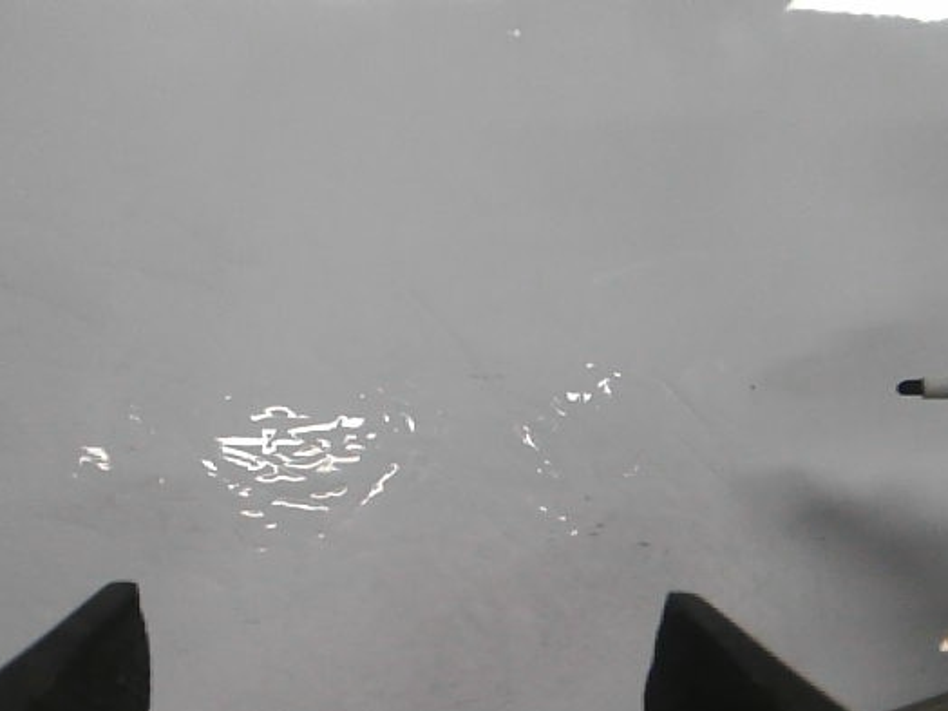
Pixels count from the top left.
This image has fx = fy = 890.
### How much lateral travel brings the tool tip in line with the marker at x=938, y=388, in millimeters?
Right 161 millimeters.

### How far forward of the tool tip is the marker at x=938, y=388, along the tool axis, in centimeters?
15.3 centimeters.

